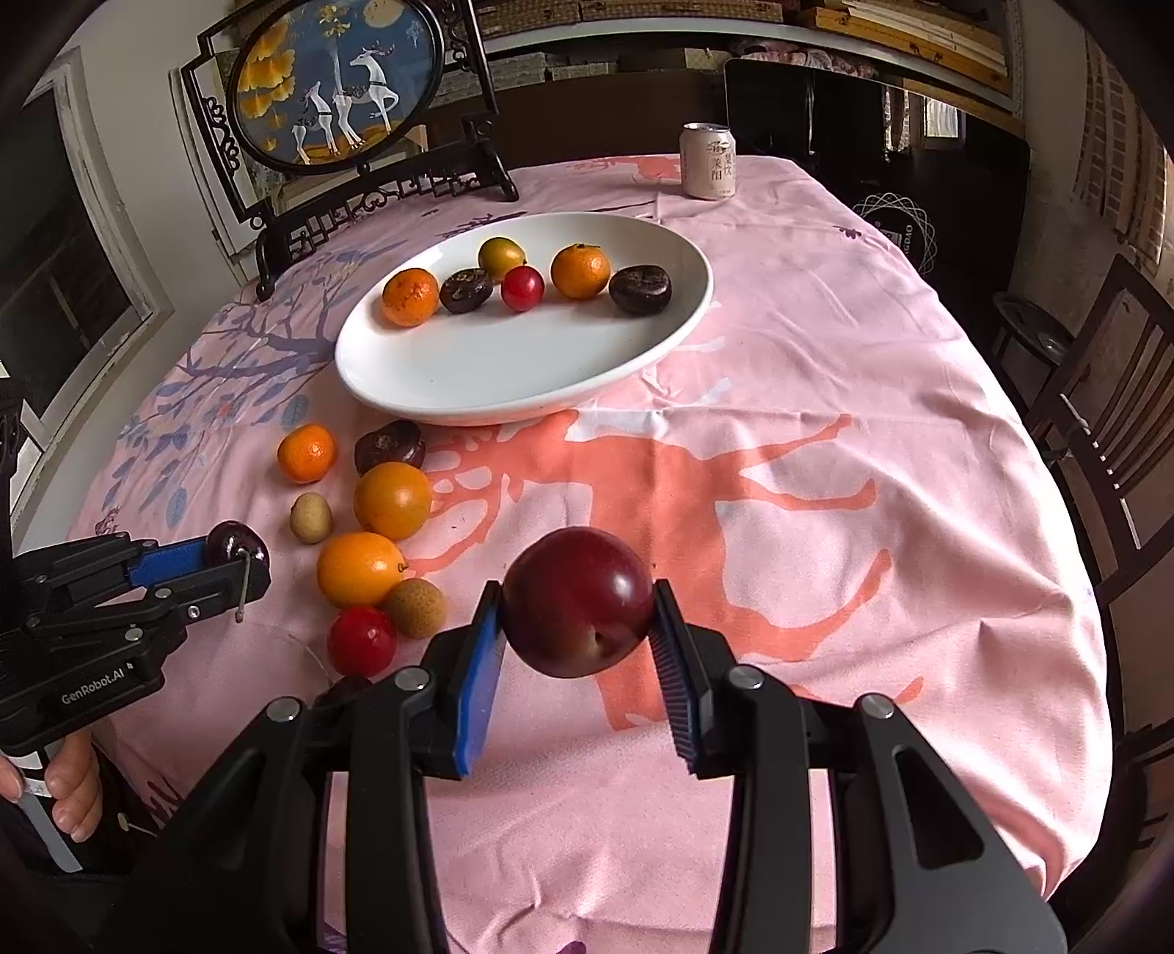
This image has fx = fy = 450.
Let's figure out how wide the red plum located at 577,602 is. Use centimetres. 3.7 centimetres
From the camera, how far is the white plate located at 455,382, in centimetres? 26.1 centimetres
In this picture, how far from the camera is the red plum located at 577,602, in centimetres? 10.0 centimetres
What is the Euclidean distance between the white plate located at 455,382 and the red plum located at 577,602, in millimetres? 197 millimetres
